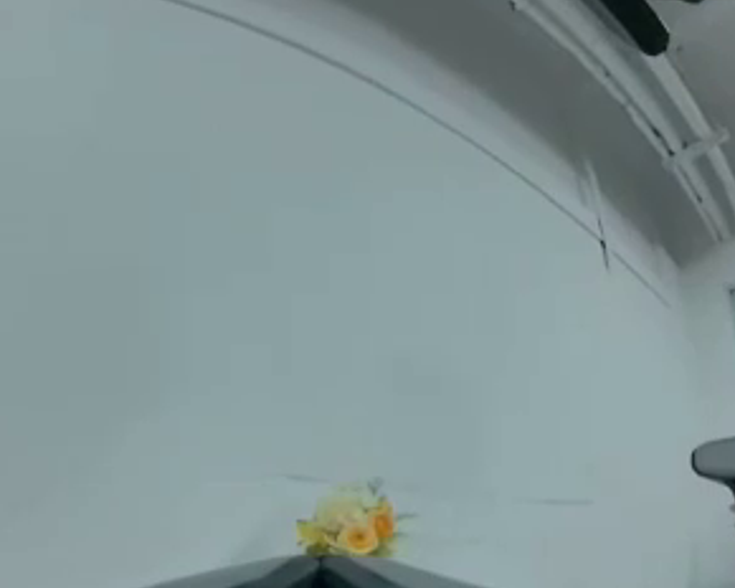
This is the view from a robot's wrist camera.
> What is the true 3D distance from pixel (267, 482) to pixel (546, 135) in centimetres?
163.3 cm
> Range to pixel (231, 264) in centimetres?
60.4 cm
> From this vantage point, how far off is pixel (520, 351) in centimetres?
93.3 cm
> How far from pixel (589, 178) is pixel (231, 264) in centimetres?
158.1 cm
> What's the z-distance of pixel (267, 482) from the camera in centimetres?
51.1 cm
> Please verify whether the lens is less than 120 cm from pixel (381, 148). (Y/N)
Y
